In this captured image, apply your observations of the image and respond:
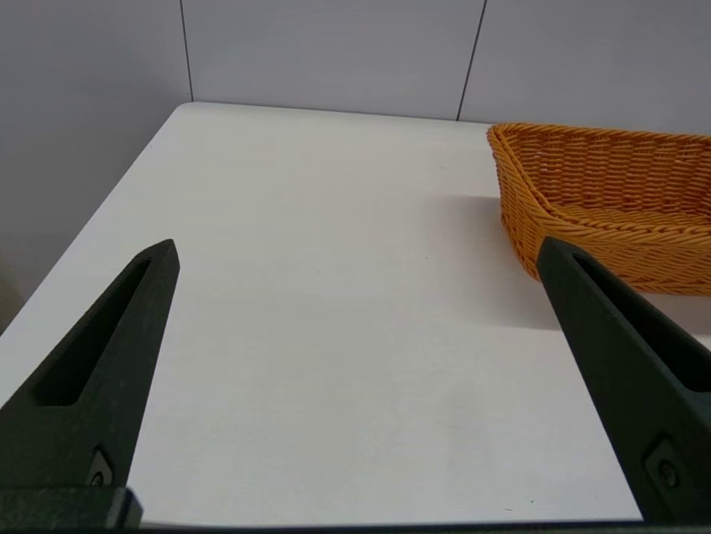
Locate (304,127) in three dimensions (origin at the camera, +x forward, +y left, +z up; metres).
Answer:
(0.667, 0.073, 0.194)

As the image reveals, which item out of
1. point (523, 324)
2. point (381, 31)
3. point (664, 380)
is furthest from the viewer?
point (381, 31)

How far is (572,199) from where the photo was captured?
21.72 inches

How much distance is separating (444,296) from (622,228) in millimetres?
148

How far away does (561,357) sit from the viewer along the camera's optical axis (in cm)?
38.4

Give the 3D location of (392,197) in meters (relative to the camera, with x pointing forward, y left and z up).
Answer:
(0.544, -0.041, 0.078)

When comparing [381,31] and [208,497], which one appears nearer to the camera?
[208,497]

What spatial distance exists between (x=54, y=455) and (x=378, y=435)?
0.870 feet

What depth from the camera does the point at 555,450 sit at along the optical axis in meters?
0.318

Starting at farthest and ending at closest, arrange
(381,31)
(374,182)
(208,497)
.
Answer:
(381,31)
(374,182)
(208,497)

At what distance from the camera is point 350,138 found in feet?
2.152

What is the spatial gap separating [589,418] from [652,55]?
1.928 feet

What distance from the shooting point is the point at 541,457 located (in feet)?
1.022

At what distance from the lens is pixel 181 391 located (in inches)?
12.49

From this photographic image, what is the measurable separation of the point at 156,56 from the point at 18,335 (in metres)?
0.482

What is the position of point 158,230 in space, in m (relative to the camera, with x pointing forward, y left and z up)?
(0.451, 0.190, 0.035)

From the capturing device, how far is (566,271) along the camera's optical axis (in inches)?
4.55

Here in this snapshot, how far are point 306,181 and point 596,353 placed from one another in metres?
0.478

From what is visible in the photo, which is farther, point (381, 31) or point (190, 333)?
point (381, 31)

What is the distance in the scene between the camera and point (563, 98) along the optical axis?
0.726 metres

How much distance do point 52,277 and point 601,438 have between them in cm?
43.3

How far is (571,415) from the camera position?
0.341 metres
